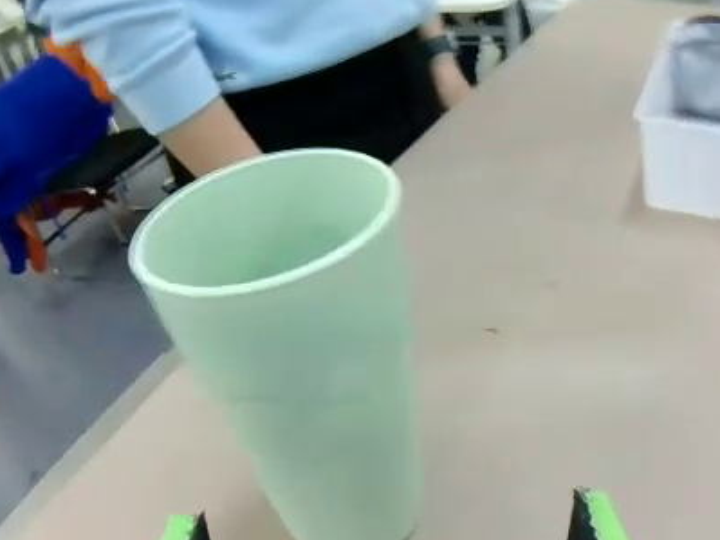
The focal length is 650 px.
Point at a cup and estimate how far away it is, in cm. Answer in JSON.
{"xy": [327, 313], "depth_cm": 18.1}
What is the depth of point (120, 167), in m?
2.018
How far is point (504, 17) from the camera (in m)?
1.154
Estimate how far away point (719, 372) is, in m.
0.312
